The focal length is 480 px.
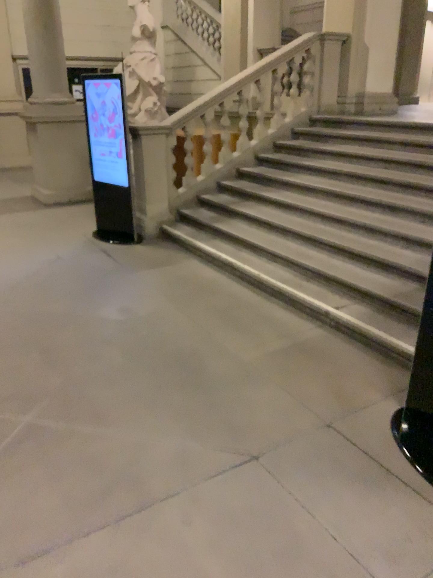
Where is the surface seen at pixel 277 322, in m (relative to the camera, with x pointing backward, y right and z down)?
(-3.73, 0.48, 0.31)

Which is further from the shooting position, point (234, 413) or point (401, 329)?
point (401, 329)

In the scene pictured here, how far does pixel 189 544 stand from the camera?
74.8 inches

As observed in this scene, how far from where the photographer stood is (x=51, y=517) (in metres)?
2.03

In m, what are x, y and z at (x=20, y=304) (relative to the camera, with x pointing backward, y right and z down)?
(-4.06, -1.64, 0.19)

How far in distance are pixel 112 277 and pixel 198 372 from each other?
1894 mm

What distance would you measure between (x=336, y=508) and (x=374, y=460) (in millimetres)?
374

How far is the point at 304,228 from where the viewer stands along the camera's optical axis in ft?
15.2

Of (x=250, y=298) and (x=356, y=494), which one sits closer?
(x=356, y=494)

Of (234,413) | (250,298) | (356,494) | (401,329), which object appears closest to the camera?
(356,494)

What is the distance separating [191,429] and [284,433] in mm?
486

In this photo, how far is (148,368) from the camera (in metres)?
3.13

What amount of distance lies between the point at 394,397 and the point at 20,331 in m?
2.63

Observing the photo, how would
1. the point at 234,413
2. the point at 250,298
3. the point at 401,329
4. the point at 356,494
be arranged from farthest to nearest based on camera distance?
the point at 250,298
the point at 401,329
the point at 234,413
the point at 356,494

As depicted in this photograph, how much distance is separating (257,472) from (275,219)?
310 centimetres

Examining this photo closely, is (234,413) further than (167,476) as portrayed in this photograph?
Yes

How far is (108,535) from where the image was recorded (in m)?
1.94

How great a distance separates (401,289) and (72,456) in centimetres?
251

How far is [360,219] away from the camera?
4289 millimetres

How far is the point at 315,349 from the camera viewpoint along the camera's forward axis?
334 cm

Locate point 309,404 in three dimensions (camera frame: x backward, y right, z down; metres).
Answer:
(-2.76, 0.53, 0.69)

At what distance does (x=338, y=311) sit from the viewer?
3619mm

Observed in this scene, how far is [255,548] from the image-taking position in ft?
6.17
